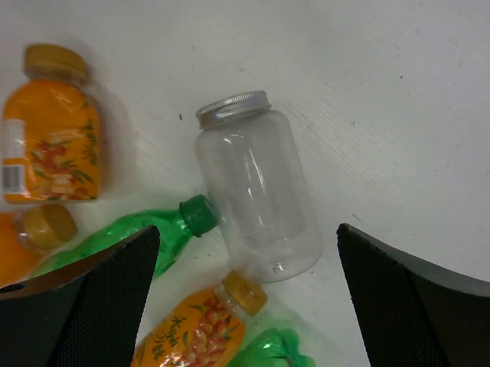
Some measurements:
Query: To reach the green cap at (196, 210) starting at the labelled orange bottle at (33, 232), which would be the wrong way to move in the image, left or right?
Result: left
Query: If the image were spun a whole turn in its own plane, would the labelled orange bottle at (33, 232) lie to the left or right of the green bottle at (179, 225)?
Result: left
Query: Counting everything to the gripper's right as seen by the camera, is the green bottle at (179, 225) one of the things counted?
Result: no
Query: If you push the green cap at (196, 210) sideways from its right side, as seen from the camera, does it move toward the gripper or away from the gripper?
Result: away from the gripper
